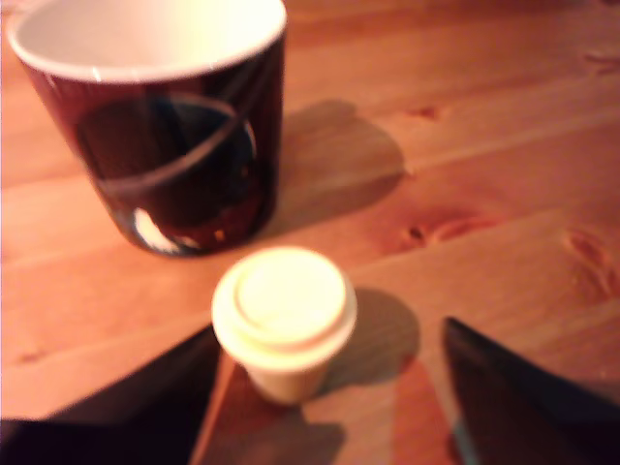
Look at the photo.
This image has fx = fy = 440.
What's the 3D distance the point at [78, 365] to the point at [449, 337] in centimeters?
11.4 centimeters
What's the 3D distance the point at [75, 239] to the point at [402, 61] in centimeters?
22.4 centimeters
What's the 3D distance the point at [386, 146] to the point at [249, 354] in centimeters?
15.3 centimeters
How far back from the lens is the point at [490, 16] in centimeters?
34.4 centimeters
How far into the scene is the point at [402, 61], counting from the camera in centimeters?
29.0 centimeters
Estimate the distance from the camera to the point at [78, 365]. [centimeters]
14.1 centimeters
